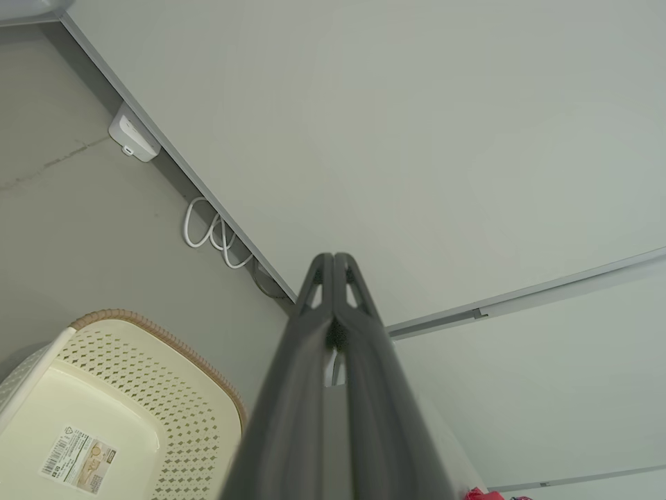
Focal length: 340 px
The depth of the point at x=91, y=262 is 53.1cm.
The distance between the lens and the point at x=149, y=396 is 49.4cm.
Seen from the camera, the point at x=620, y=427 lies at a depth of 113.9cm.
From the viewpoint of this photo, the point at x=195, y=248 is 74.4cm away.
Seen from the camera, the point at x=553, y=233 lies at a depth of 70.9cm.
